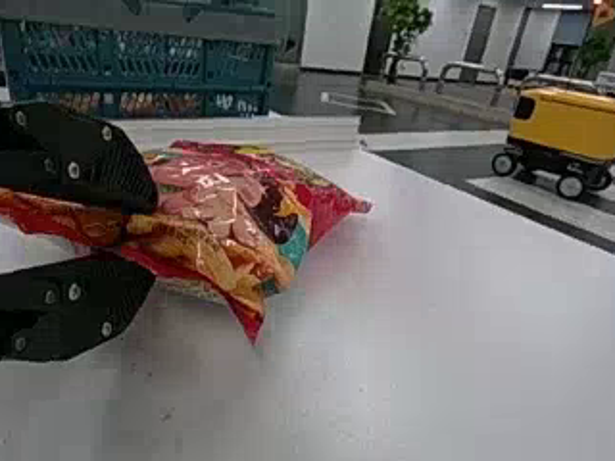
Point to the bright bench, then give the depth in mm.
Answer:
(452, 337), 234 mm

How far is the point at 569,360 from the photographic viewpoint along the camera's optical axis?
0.229m

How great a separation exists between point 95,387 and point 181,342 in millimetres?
43

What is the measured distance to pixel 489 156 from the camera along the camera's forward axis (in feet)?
13.498

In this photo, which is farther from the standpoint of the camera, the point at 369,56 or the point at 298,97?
the point at 369,56

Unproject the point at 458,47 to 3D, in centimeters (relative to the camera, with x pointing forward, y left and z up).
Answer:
(1124.6, -400.7, 490.1)

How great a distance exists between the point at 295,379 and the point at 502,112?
7.023 meters

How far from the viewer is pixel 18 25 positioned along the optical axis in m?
0.376

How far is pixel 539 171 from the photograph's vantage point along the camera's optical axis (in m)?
3.823

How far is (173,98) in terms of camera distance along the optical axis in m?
0.498

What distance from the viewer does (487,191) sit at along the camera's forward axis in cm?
309.6

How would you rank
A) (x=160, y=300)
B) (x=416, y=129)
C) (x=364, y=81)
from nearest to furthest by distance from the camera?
(x=160, y=300)
(x=416, y=129)
(x=364, y=81)

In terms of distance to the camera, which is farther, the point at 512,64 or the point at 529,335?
the point at 512,64

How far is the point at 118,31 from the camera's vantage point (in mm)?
426

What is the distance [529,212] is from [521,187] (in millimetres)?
603

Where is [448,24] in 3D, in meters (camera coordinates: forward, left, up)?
(10.627, -3.551, 5.224)

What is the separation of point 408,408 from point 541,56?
14.879 metres

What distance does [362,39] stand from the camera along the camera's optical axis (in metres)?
10.132
